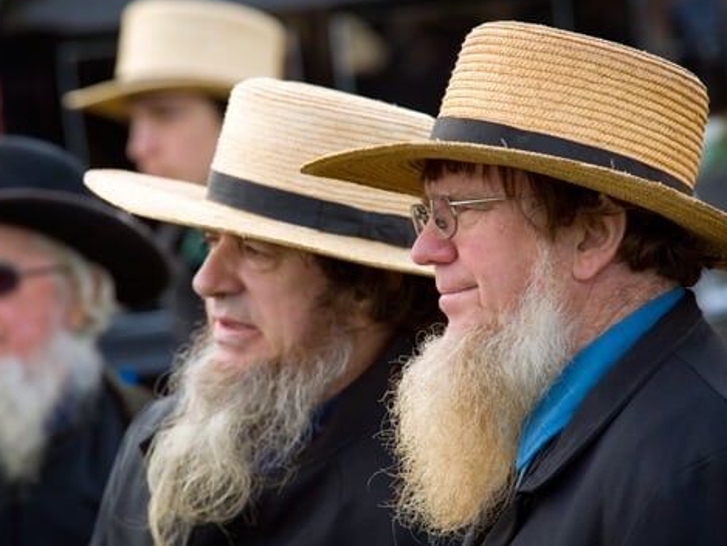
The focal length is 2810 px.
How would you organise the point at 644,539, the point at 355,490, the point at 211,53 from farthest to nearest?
1. the point at 211,53
2. the point at 355,490
3. the point at 644,539

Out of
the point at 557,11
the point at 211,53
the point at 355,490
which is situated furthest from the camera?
the point at 557,11

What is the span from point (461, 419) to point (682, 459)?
768 mm

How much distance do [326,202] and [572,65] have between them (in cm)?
148

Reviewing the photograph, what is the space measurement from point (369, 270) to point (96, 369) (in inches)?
89.6

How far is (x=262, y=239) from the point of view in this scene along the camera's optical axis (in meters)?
6.02

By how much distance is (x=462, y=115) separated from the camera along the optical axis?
4.94 m

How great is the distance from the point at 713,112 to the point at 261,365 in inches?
308

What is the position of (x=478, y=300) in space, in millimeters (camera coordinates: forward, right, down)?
(4975, 203, 48)

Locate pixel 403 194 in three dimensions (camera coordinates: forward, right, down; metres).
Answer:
(5.89, 0.08, -0.16)

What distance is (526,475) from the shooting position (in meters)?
4.75

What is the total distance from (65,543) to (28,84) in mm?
6477

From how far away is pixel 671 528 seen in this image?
13.8 ft

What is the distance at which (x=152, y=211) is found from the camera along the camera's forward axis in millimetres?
6302

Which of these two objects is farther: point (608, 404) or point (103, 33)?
point (103, 33)

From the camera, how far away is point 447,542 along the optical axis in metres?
5.70

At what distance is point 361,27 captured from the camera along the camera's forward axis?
14.0 meters

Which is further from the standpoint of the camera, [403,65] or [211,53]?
[403,65]

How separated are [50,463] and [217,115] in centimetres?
292

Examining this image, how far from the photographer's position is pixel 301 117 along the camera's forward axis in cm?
622

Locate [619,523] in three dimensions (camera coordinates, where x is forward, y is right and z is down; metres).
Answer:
(4.32, 0.39, 0.38)

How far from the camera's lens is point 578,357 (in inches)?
190

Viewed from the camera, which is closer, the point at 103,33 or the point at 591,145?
the point at 591,145
